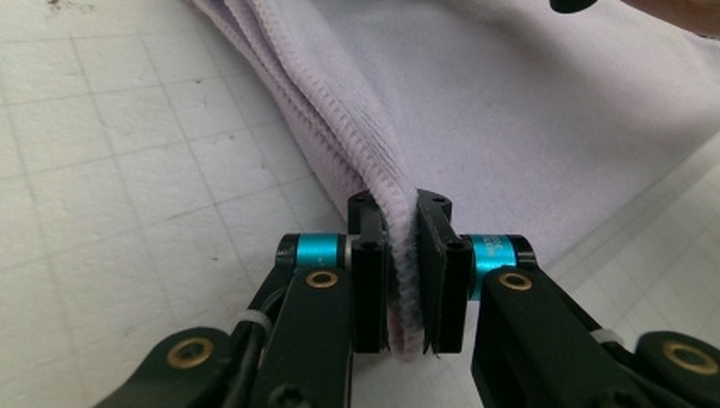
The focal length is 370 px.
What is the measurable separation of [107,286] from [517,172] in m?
0.149

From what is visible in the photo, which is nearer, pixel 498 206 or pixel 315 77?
pixel 315 77

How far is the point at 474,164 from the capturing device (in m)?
0.146

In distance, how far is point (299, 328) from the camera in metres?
0.057

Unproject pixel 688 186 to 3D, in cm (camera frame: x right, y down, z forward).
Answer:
(18.7, -1.0, 20.8)

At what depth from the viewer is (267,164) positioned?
0.120 meters

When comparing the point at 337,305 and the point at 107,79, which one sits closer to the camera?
the point at 337,305

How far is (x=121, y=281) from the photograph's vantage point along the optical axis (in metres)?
0.089

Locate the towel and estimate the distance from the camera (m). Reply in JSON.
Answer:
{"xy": [510, 109], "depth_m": 0.175}

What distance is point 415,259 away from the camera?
8.9 centimetres

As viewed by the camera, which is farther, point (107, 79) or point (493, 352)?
point (107, 79)

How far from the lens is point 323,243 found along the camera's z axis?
0.262ft

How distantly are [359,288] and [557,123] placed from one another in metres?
0.159

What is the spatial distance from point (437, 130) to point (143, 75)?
0.349 ft

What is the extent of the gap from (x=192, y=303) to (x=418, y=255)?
0.058 meters

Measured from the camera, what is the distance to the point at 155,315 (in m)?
0.088

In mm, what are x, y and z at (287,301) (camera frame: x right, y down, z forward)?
(-12, 17, 63)

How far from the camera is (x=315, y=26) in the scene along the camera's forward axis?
13.0 cm
